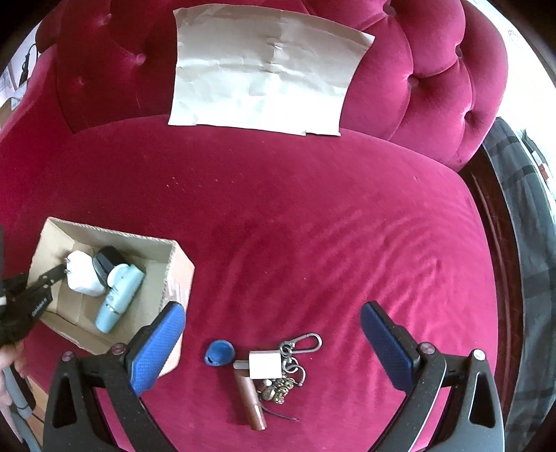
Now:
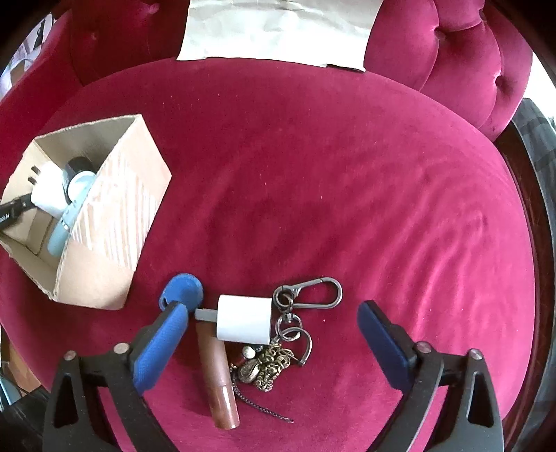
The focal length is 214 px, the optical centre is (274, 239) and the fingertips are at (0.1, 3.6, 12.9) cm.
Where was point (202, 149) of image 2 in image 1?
[214, 240]
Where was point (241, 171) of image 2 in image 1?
[247, 261]
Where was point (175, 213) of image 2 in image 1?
[203, 297]
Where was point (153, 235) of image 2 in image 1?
[190, 314]
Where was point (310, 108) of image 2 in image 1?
[294, 195]
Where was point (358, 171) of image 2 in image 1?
[331, 251]
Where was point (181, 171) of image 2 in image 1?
[201, 262]
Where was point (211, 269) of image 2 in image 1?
[236, 335]
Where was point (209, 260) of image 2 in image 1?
[234, 329]
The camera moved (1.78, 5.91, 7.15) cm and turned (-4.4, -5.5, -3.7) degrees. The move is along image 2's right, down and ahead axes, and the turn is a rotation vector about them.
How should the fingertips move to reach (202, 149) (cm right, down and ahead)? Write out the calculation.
Match in image 1: (214, 240)
Lens distortion: too large to triangulate
Depth by eye ~ 16.7 cm
Right of the camera ~ -6.2 cm
Down from the camera ~ -7.8 cm
From the fingertips = (right, down, depth) - fingertips = (-6.2, -7.8, 16.7) - (0.1, 3.6, 12.9) = (-6.3, -11.4, 3.8) cm
Would closing now pinch that exact spot? no
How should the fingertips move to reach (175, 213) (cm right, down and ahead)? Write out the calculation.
Match in image 1: (203, 297)
Lens distortion: too large to triangulate
Depth by eye ~ 14.9 cm
Right of the camera ~ -7.5 cm
Down from the camera ~ -1.9 cm
From the fingertips = (right, down, depth) - fingertips = (-7.5, -1.9, 14.9) - (0.1, 3.6, 12.9) = (-7.6, -5.5, 2.0) cm
Would closing now pinch that exact spot? no
